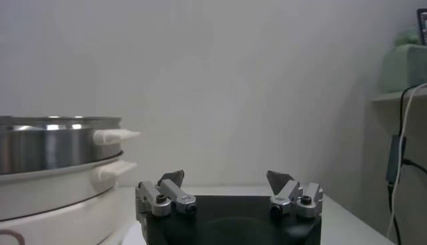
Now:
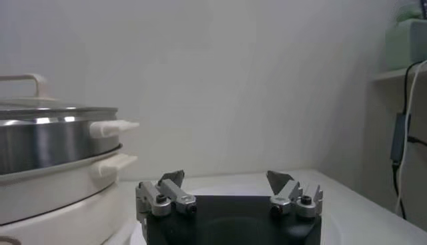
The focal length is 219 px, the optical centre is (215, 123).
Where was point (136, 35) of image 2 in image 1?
[145, 48]
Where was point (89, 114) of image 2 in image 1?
[94, 123]
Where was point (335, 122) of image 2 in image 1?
[333, 140]
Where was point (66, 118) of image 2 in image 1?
[73, 126]
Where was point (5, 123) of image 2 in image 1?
[19, 128]
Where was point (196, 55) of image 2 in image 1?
[200, 69]
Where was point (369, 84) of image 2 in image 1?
[367, 105]
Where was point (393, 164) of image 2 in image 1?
[389, 185]
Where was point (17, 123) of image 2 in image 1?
[29, 128]
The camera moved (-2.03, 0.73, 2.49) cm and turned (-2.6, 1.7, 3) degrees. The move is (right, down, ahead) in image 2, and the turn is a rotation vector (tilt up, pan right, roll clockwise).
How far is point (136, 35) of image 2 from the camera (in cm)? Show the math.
Match in image 1: (145, 48)
Lens distortion: small
Without the rotation = (145, 48) rotated by (2.6, -1.7, -3) degrees = (132, 40)
Shift in y = 40 − 35 = 5 px, too small to triangulate
Depth by eye ≈ 65.1 cm
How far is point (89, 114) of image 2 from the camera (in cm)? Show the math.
Match in image 1: (94, 123)
Lens distortion: small
Without the rotation = (94, 123) rotated by (2.6, -1.7, -3) degrees = (85, 120)
Shift in y = 120 − 114 = 6 px, too small to triangulate
Depth by eye ≈ 33.4 cm
